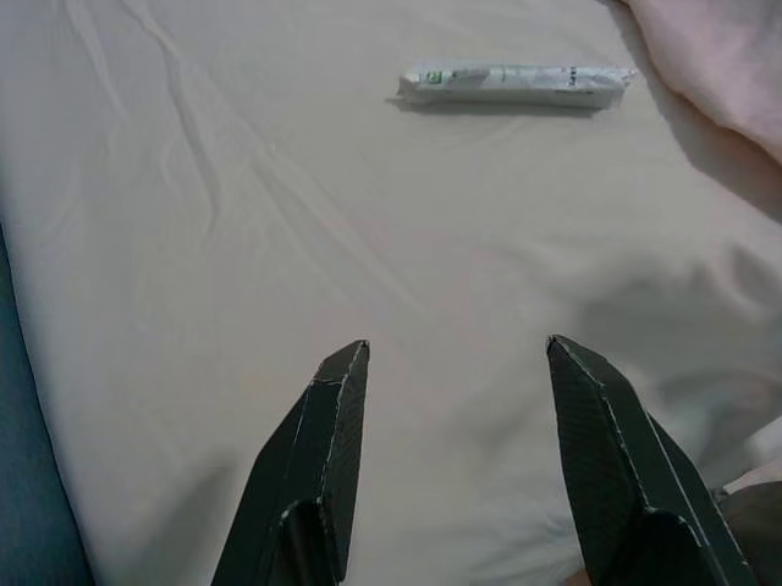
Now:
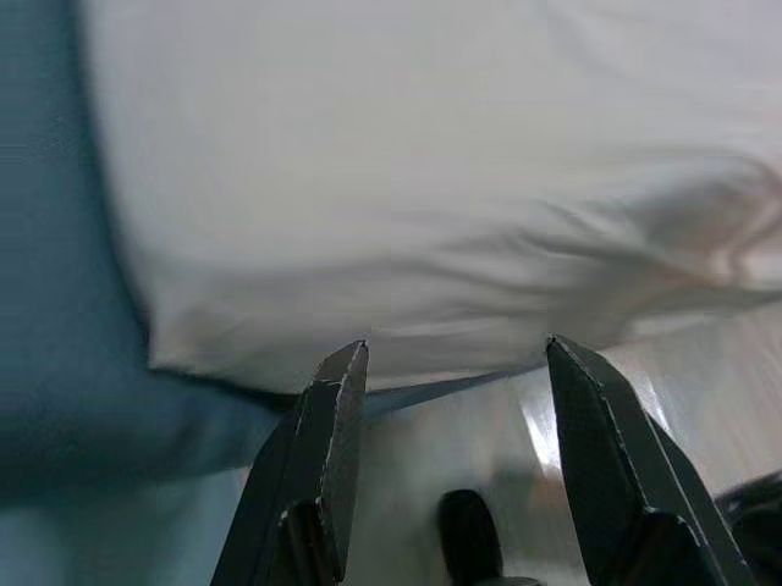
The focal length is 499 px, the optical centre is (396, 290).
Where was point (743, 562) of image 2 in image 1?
on the gripper
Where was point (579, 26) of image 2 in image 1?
[553, 268]
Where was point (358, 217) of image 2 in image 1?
[404, 552]
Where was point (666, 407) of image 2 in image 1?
hidden
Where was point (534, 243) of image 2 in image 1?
hidden
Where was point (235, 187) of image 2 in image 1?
hidden
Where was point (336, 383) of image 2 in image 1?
on the gripper
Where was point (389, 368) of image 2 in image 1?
out of view
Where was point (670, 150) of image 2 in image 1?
[679, 383]
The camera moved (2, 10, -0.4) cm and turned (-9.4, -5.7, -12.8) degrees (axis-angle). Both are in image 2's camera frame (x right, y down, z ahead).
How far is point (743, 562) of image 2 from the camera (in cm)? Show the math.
In image 1: it moves with the camera, so can't triangulate
Depth by eye ≈ 6.3 cm
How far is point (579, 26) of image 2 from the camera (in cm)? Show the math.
In image 1: (553, 268)
Lens distortion: small
Without the rotation = (553, 268) rotated by (9.4, 5.7, 12.8) degrees = (623, 226)
Disparity in y = 226 - 26 = 200 px
Pixels from centre = 226 - 290 = -64 px
Depth = (focal length * move down - pixels from centre * move ahead) / disparity = (499 * 10 - (-64) * (-0.4)) / 200 = (4990 - 25.6) / 200 = 4964.4 / 200 = 24.8 cm
